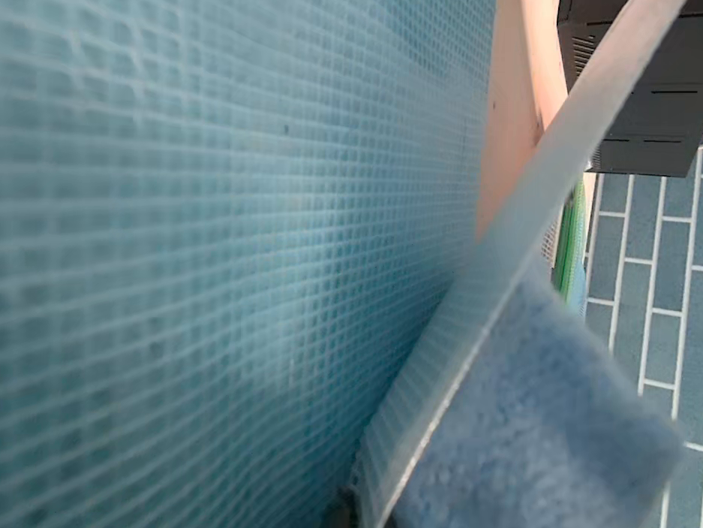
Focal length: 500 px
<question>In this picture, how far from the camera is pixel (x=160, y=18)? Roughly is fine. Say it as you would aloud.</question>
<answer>five centimetres</answer>
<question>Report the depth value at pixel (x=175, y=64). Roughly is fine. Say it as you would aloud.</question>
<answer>six centimetres</answer>
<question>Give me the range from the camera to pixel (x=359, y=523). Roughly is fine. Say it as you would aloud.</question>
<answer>nine centimetres</answer>
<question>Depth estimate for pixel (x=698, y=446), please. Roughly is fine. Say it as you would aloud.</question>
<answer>sixty-five centimetres</answer>
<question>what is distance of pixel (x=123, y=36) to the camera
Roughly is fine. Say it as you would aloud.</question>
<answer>five centimetres</answer>
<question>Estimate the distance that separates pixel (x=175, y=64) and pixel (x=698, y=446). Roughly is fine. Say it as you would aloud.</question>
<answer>seventy-nine centimetres</answer>
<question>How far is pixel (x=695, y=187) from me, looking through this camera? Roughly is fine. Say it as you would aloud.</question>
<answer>sixty-nine centimetres</answer>
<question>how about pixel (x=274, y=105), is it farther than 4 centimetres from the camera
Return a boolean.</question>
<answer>true</answer>
